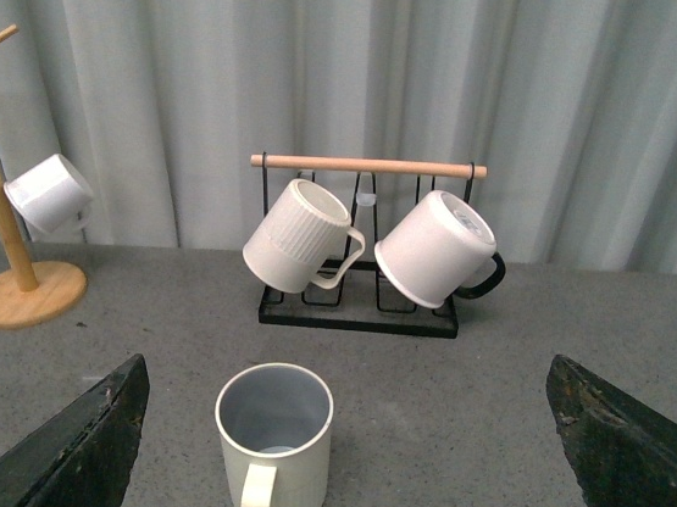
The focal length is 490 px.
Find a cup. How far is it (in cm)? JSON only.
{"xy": [275, 443], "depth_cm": 41.3}
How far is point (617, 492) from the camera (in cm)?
8.0
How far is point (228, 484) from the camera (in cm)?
35.1
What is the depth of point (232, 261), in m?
0.678
